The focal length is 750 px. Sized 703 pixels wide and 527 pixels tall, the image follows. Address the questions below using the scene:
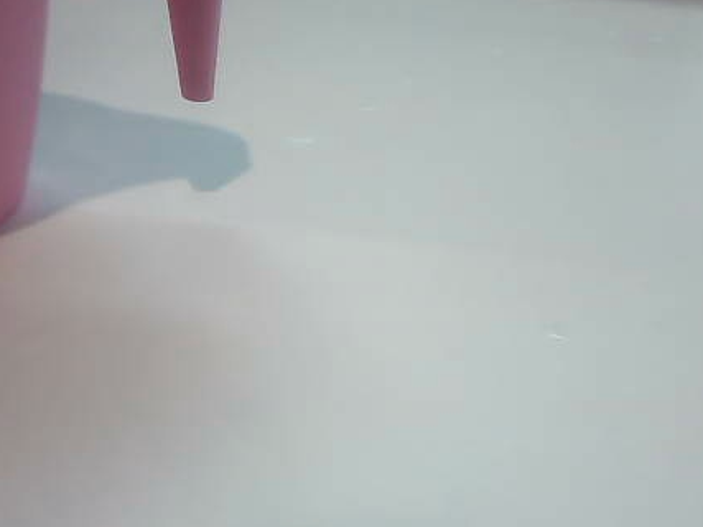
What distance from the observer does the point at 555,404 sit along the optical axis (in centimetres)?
26.8

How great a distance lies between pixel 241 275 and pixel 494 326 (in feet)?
0.35

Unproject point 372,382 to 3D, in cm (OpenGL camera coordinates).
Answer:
(0.8, -4.3, -26.9)

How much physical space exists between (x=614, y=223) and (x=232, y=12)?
309 mm

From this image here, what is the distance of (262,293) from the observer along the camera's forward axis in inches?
11.88

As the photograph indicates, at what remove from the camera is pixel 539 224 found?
0.36 m

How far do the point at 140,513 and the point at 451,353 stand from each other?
0.12m

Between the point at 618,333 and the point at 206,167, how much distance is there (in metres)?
0.21

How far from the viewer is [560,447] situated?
25.3cm

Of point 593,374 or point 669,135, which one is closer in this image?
point 593,374

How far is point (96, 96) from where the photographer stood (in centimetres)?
41.7

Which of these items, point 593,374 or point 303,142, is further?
point 303,142

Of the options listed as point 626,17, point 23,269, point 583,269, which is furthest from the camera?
point 626,17

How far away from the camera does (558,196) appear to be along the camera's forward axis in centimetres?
37.8

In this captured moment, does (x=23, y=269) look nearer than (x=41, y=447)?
No

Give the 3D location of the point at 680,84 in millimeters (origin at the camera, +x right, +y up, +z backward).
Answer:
(219, 119, -499)

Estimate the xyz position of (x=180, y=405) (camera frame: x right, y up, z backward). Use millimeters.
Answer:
(-58, -48, -254)

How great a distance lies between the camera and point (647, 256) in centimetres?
34.4

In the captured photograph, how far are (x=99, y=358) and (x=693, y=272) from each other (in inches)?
10.07

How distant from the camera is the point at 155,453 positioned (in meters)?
0.24

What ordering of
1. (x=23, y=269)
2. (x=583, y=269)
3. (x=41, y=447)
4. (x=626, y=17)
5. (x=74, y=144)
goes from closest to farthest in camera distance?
(x=41, y=447) < (x=23, y=269) < (x=583, y=269) < (x=74, y=144) < (x=626, y=17)

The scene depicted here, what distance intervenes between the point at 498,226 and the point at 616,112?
0.16 metres

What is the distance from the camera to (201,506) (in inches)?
8.86
